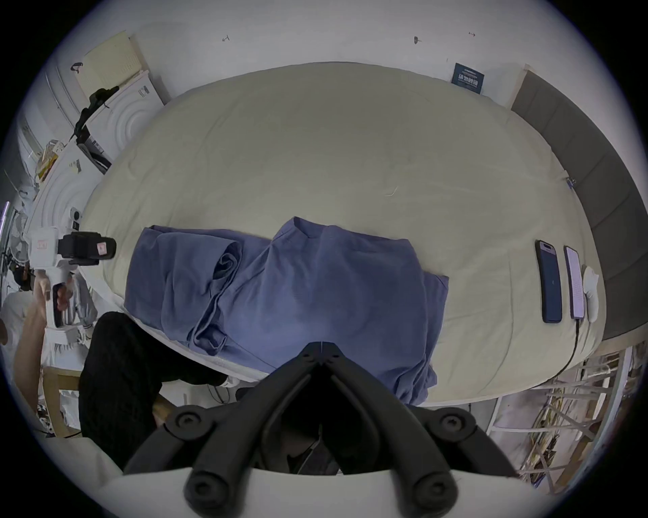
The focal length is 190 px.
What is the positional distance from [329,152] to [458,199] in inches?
8.73

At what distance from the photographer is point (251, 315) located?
0.174 meters

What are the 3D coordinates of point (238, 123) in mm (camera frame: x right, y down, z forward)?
(-206, -326, 357)

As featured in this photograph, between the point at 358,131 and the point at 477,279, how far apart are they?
1.058ft

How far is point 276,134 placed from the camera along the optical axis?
32.1 cm

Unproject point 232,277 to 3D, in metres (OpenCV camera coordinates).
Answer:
(-0.105, 0.020, 0.203)

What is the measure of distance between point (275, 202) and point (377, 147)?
0.200 meters

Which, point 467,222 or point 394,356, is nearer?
point 394,356

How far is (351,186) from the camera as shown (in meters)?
0.259

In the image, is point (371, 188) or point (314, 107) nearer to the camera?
point (371, 188)

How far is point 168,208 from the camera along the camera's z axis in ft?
0.912

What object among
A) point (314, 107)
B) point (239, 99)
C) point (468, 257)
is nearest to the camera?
point (468, 257)

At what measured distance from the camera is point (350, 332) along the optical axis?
158 mm

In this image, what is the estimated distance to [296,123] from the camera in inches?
13.07

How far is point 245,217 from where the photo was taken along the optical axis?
0.253m

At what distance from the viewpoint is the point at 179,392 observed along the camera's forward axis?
550 mm

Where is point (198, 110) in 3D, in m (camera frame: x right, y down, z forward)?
(-0.458, -0.544, 0.461)

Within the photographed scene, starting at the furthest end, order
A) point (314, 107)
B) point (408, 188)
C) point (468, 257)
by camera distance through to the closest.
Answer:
point (314, 107), point (408, 188), point (468, 257)

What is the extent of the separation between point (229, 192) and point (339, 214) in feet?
0.594

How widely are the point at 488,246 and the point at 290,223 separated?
284 mm

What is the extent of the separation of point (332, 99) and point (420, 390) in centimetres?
57.5

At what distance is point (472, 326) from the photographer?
0.592 ft

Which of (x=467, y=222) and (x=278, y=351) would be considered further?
(x=467, y=222)
